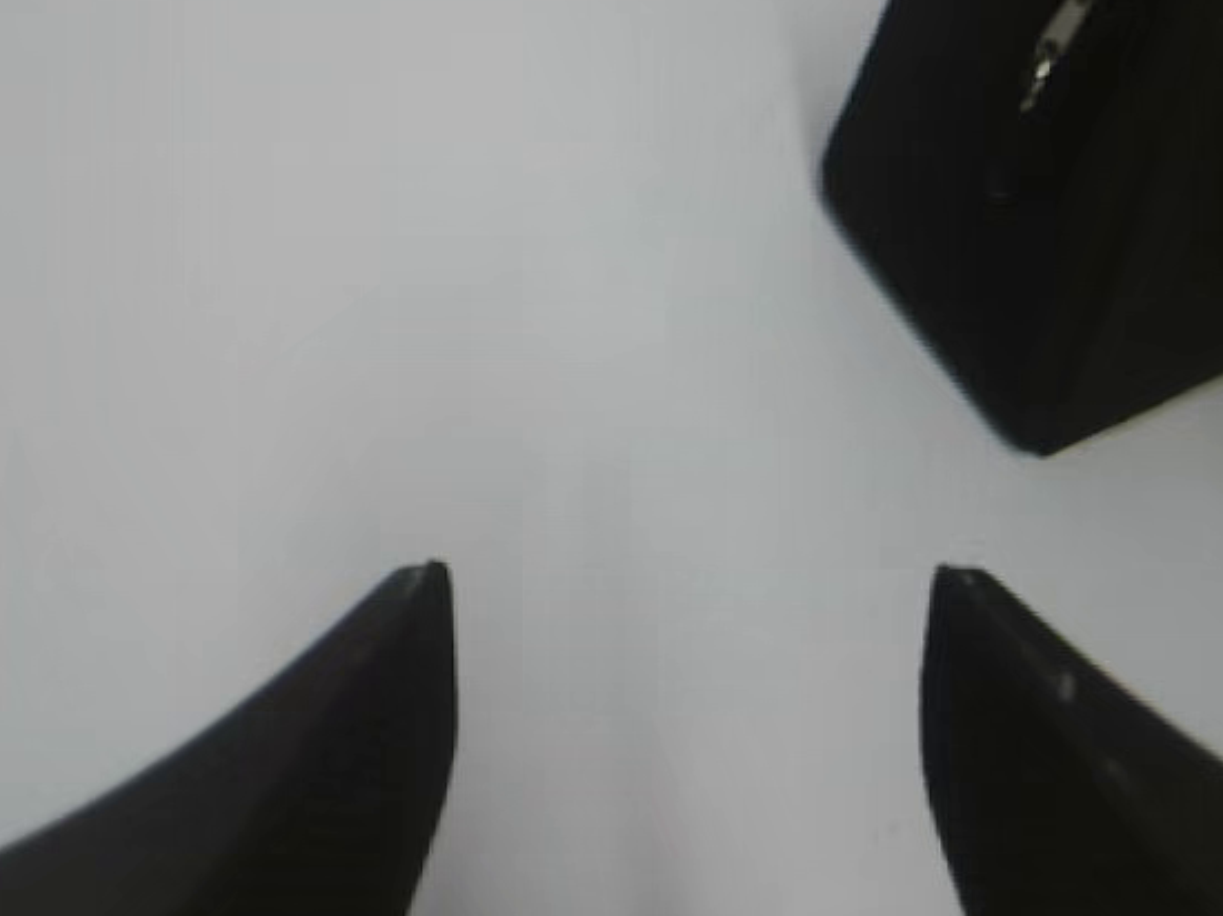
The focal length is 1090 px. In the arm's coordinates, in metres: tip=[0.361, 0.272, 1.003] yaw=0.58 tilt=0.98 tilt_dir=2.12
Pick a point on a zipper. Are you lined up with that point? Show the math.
Zipper: at (1066, 38)
Where the gripper would land, going straight down: below the image
Error right in the image ≈ 0.105 m
Error up in the image ≈ 0.201 m
Image right, in the arm's axes = (cos(yaw), sin(yaw)) = (cos(0.58), sin(0.58)) = (0.836, 0.548)
Image up, in the arm's axes = (-sin(yaw), cos(yaw)) = (-0.548, 0.836)
Move = error right * image right + error up * image up = 0.105 * (0.836, 0.548) + 0.201 * (-0.548, 0.836) = (-0.022, 0.226) m
Goal = tip + move = (0.361, 0.272) + (-0.022, 0.226) = (0.339, 0.498) m
Length of the move = sqrt((-0.022)^2 + 0.226^2) = 0.227 m
Lined up (within 0.02 m)? 0.227 >= 0.02, so no
